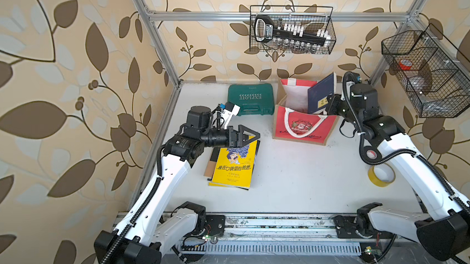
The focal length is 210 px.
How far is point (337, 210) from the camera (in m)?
0.788
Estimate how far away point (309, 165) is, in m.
0.907
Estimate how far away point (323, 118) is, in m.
0.787
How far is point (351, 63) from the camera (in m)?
1.141
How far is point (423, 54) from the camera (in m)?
0.822
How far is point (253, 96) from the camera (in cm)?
108.1
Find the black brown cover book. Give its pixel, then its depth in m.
(208, 172), 0.792 m
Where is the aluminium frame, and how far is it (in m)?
(153, 16), 0.924 m
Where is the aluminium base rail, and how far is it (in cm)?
(258, 233), 73.7 cm
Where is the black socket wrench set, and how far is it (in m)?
(290, 34), 0.844 m
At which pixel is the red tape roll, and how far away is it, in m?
(404, 64), 0.816 m
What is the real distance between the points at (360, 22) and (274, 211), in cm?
91.2
